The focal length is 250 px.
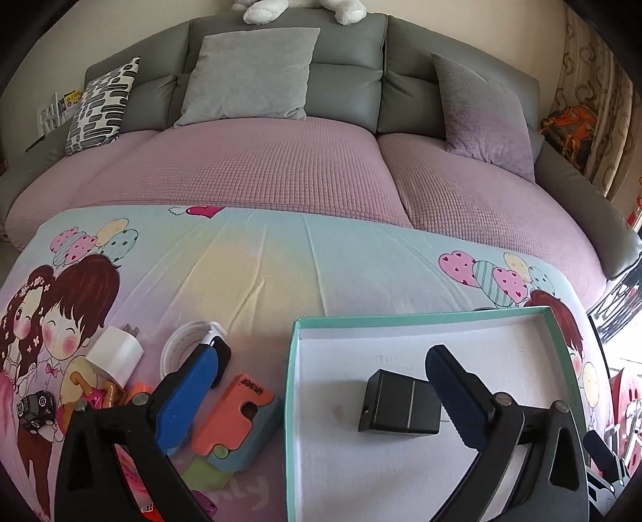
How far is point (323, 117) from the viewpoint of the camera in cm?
67.7

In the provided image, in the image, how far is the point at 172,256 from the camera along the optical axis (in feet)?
0.78

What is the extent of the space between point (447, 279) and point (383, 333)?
0.376 feet

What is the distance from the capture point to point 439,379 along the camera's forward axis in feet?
0.30

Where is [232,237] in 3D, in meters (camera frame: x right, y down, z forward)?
(-0.098, -0.044, 0.264)

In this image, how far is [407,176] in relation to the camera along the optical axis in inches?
18.75

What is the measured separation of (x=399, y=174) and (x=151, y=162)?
55.6 centimetres

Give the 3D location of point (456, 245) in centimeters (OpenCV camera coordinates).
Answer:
(18.6, -4.2, 29.7)

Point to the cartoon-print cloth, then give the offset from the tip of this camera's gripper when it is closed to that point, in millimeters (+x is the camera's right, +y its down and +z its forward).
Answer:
[249,257], offset (-72, -54, 115)

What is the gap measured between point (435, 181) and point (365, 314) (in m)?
0.37

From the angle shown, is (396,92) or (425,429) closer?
(425,429)

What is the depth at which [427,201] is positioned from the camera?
0.40 meters

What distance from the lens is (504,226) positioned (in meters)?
0.37

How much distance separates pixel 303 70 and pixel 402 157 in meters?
0.41

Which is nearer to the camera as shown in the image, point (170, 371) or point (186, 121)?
point (170, 371)

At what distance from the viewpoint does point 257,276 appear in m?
0.23

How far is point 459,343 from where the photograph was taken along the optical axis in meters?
0.20

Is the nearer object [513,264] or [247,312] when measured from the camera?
[247,312]
